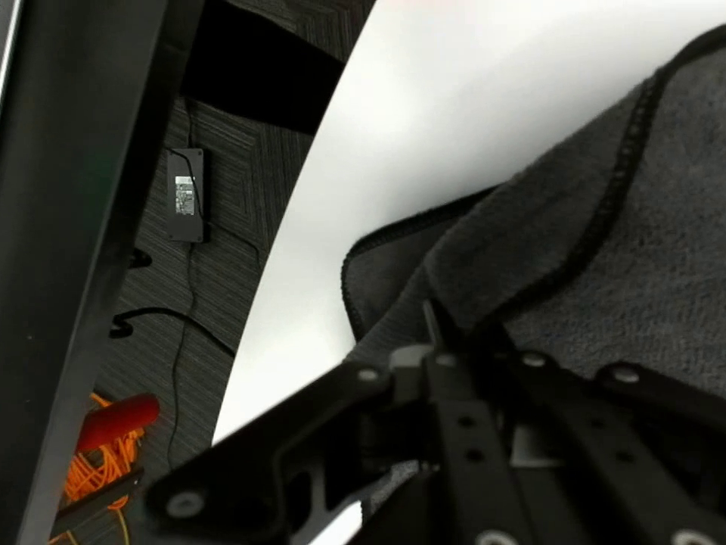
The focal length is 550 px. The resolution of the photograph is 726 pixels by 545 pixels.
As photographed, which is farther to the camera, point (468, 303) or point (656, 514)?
point (468, 303)

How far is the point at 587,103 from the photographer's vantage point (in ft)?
0.676

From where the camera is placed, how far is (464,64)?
0.222 m

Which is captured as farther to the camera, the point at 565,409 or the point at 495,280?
the point at 495,280

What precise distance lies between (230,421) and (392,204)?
0.138 metres

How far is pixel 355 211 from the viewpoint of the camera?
0.803ft

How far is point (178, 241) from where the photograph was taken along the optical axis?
126.5cm

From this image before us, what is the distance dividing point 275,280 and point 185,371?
1.159 meters

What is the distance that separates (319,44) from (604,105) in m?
0.998

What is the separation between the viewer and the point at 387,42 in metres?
0.233

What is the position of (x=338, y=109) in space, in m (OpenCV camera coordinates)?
(-0.011, -0.072, 0.244)

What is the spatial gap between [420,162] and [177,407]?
128.0 centimetres

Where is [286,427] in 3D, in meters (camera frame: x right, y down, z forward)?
(-0.014, 0.029, 0.102)

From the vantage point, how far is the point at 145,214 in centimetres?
132.1

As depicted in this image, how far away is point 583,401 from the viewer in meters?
0.105

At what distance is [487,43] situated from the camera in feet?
0.714

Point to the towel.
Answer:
[720,257]

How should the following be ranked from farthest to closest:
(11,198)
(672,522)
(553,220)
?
(11,198) > (553,220) > (672,522)
